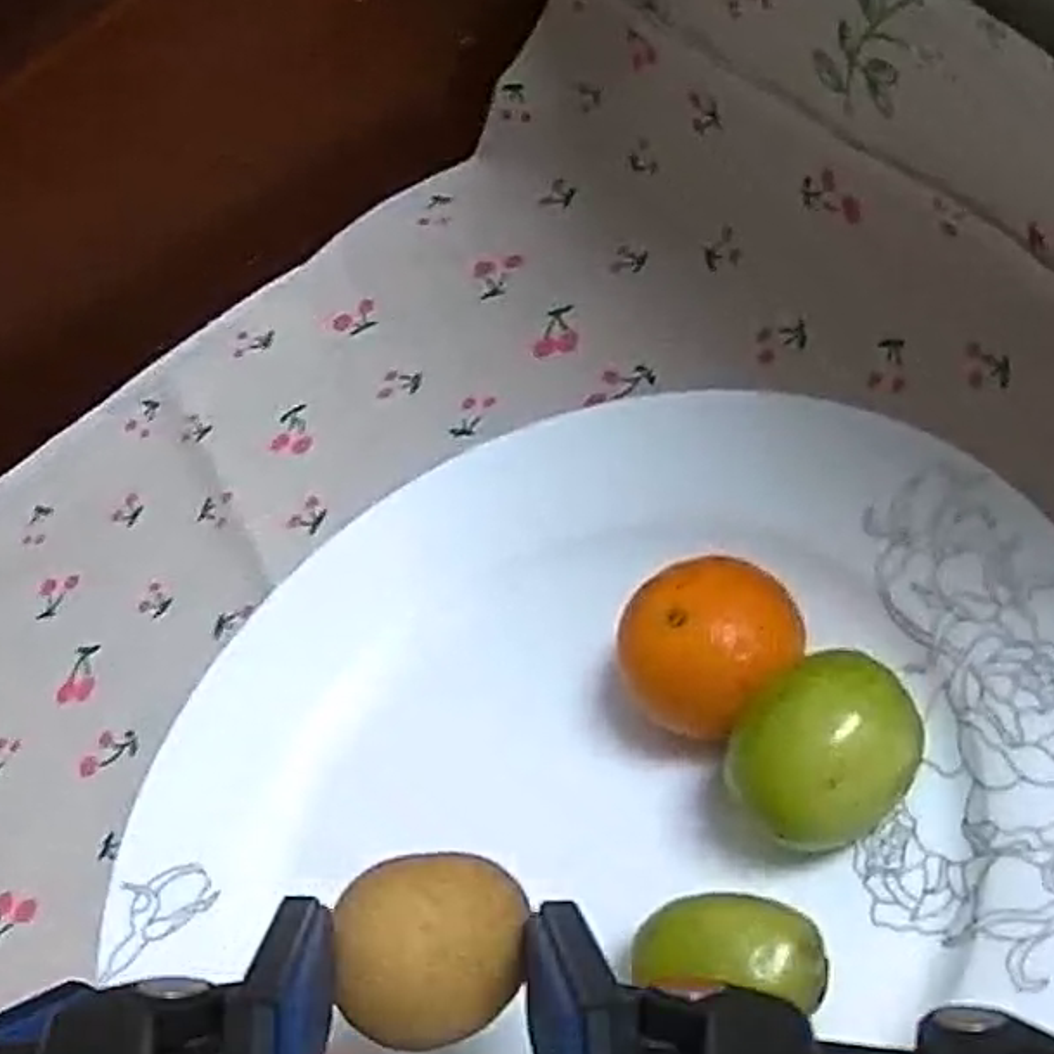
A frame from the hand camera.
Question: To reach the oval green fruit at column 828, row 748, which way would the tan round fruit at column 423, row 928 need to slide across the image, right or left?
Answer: right

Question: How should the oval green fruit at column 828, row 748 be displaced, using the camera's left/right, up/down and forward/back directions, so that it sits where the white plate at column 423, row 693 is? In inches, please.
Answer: left: 2.5; up: 0.2; forward: 3.2

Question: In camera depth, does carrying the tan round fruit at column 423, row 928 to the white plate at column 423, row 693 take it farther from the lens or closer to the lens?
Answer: farther

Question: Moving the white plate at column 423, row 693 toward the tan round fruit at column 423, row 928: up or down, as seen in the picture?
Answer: down

